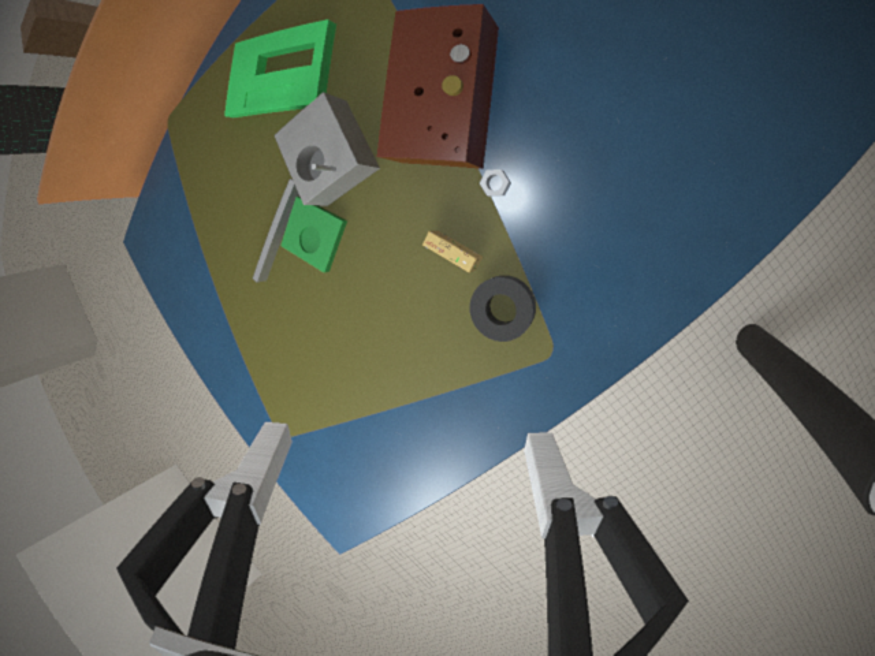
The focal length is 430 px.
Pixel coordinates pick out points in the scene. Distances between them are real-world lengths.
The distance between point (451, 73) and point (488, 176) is 10.9 centimeters.
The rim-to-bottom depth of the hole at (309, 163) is 2.5 centimeters.
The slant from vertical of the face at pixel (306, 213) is 90 deg.
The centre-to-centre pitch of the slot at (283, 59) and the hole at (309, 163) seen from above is 17.2 centimeters.
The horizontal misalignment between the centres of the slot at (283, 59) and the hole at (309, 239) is 24.8 centimeters.
